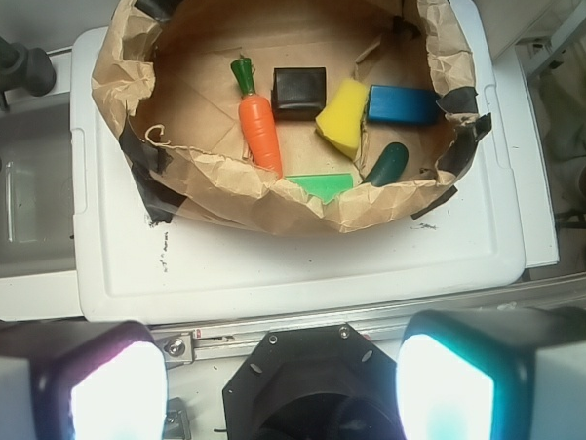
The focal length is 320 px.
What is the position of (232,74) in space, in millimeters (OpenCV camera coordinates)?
(-58, -140, 305)

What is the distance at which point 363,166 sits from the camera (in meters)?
0.301

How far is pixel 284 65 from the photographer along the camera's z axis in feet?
1.014

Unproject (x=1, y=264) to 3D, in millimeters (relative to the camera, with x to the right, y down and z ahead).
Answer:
(-285, 43, 278)

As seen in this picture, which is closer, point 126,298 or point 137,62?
point 137,62

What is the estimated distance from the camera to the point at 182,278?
0.919 ft

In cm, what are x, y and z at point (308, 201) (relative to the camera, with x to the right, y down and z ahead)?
(0.9, -1.1, 19.2)

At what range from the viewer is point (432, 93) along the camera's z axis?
0.937 feet

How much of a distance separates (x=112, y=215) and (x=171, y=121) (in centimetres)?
10.4

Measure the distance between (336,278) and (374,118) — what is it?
0.145 meters

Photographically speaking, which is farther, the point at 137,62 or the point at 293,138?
the point at 293,138

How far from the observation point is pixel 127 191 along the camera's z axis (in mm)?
287

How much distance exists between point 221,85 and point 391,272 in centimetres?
23.4

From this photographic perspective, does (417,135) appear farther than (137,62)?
Yes

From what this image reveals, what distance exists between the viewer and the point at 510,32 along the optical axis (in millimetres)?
285

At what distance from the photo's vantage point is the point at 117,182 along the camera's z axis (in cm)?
28.8

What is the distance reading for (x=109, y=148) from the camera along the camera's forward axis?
29.1 cm

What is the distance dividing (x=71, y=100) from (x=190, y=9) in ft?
0.481

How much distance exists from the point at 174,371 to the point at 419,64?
35.2cm

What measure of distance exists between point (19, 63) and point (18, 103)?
0.050 meters

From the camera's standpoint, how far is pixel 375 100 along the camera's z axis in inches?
11.31
